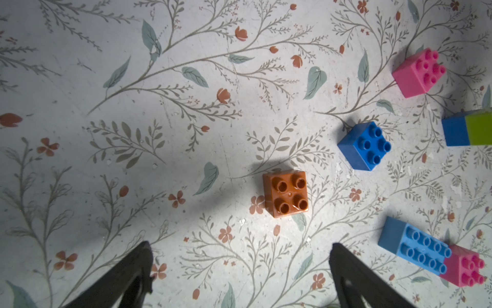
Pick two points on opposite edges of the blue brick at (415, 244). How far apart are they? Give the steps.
True span ~ 3.1 cm
Edges: (408, 260), (422, 231)
Apparent span = sqrt((422 - 408)**2 + (260 - 231)**2) = 32 px
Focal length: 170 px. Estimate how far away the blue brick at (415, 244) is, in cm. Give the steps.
Distance = focal length * true span / apparent span = 170 * 3.1 / 32 = 16.5 cm
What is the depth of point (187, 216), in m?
0.140
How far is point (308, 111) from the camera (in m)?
0.165
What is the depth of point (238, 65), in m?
0.149
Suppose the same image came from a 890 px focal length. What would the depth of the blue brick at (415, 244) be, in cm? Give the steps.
Distance = focal length * true span / apparent span = 890 * 3.1 / 32 = 86.2 cm
